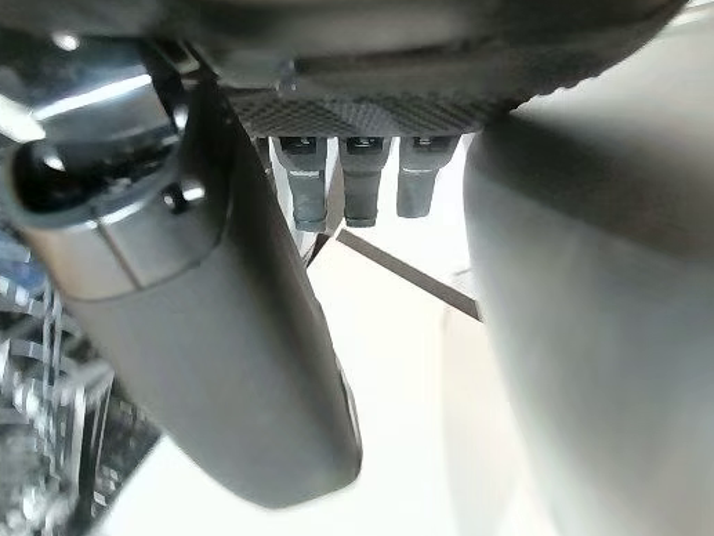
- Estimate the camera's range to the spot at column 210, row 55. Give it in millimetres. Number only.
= 53
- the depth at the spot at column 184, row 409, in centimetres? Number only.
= 6.4
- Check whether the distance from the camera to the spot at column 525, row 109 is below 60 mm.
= Nope.
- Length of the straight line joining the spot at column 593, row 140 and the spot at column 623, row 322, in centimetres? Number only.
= 4.8
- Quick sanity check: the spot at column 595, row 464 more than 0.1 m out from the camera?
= Nope.
